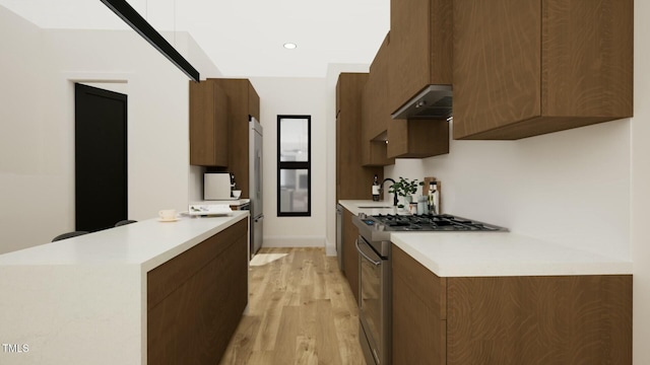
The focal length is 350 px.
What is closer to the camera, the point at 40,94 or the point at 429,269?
the point at 429,269

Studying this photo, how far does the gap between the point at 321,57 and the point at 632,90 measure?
471 centimetres

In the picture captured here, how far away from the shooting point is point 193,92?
177 inches

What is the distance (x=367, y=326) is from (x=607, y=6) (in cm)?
200

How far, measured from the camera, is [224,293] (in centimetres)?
229

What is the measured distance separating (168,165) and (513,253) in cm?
416

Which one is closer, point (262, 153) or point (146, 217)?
point (146, 217)

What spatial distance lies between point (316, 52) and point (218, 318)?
4.17 meters

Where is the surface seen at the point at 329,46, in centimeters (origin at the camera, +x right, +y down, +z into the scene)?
(7, -195, 497)

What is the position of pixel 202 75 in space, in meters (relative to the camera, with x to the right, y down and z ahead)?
(-1.73, -1.51, 4.93)

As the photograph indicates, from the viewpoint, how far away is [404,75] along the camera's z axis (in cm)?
218

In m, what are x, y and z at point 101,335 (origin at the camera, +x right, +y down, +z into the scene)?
(-0.72, 0.49, 1.12)

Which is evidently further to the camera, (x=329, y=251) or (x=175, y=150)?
(x=329, y=251)

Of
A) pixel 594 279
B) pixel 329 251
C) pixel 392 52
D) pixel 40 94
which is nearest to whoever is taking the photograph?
pixel 594 279

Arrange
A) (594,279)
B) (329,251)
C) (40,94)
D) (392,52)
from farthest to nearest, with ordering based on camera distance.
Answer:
(329,251) → (40,94) → (392,52) → (594,279)

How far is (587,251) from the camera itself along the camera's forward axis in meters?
1.32

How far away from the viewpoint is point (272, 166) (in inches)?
250

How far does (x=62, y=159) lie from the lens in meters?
4.31

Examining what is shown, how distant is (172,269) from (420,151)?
6.32 feet

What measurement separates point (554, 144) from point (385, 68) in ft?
5.89

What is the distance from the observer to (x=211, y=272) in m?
1.96

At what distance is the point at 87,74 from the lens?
432cm

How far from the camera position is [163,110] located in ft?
14.5
